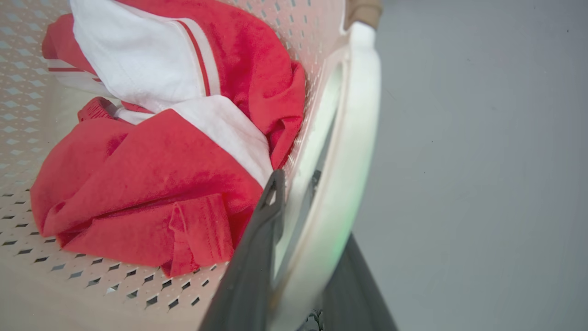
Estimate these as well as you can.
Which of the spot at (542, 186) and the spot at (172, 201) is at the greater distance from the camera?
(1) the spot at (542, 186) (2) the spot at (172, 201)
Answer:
(1) the spot at (542, 186)
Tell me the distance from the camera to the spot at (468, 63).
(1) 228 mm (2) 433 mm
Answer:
(2) 433 mm
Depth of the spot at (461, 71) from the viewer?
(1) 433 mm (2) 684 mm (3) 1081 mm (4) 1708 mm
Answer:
(1) 433 mm
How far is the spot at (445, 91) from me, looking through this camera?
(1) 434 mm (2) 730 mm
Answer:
(1) 434 mm
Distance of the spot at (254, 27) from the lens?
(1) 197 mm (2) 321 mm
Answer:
(1) 197 mm
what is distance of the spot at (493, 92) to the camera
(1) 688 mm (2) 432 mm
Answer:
(2) 432 mm
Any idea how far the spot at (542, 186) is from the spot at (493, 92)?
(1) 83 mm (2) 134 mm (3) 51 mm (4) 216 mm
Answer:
(4) 216 mm
